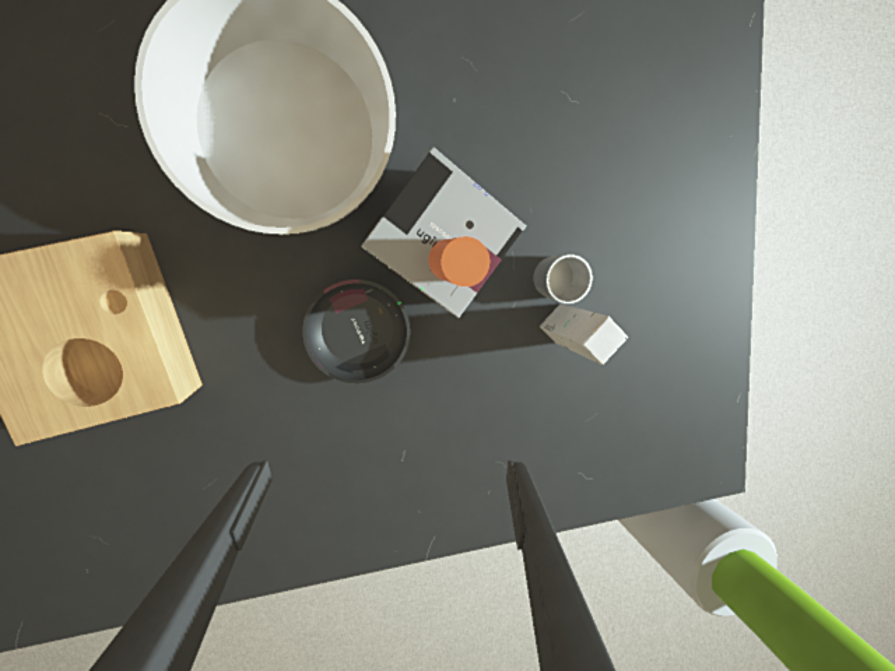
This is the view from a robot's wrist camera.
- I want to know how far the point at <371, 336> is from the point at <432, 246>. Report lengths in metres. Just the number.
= 0.101
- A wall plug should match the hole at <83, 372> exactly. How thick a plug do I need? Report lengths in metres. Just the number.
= 0.041
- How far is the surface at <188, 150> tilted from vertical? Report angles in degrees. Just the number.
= 14
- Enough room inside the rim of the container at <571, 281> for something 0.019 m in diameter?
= Yes
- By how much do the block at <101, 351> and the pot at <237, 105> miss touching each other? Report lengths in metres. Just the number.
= 0.046
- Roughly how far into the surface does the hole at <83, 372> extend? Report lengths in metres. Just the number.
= 0.023
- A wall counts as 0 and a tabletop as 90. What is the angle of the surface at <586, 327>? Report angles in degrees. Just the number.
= 1
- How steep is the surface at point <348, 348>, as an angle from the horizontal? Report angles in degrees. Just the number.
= 0
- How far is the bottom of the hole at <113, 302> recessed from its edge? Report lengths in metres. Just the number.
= 0.005
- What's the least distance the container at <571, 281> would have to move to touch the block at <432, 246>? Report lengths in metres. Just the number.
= 0.044
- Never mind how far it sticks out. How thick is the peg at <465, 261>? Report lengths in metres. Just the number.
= 0.023
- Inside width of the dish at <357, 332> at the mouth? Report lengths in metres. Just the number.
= 0.068
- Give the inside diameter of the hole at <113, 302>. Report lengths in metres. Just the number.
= 0.014
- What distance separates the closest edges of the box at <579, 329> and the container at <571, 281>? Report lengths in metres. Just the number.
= 0.005
